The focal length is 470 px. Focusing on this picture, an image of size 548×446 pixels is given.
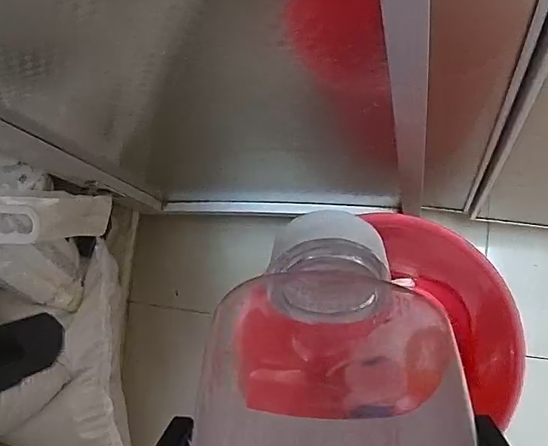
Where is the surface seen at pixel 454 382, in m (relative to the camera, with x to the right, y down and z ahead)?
(0.043, 0.038, 0.101)

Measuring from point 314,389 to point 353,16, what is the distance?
0.518 feet

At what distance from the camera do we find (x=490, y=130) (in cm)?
27.2

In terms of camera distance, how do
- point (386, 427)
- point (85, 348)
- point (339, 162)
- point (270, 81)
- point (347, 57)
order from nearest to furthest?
point (386, 427) → point (347, 57) → point (270, 81) → point (339, 162) → point (85, 348)

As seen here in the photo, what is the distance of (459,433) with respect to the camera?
0.296ft

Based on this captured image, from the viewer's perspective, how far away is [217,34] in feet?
0.70

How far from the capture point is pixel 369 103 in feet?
0.87

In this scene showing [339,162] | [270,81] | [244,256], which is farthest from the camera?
[244,256]

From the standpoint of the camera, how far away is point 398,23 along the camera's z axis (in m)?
0.16

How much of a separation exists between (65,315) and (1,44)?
0.35m

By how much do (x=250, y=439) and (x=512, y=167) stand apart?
0.992ft

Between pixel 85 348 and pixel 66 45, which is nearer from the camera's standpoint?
pixel 66 45

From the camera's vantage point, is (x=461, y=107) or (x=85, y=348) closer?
(x=461, y=107)

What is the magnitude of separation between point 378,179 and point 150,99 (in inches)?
8.34

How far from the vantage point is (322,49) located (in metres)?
0.22

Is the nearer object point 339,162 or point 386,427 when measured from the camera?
point 386,427

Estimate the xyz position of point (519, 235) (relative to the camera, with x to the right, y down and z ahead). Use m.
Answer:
(0.294, 0.006, 0.501)

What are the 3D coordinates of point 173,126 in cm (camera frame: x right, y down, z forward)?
(-7.5, -7.3, 33.5)

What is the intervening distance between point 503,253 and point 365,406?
1.573ft

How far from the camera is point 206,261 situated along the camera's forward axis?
61.4 cm

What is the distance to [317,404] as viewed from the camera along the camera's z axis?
3.74 inches

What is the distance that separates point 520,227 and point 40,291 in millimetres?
566

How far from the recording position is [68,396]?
0.47m
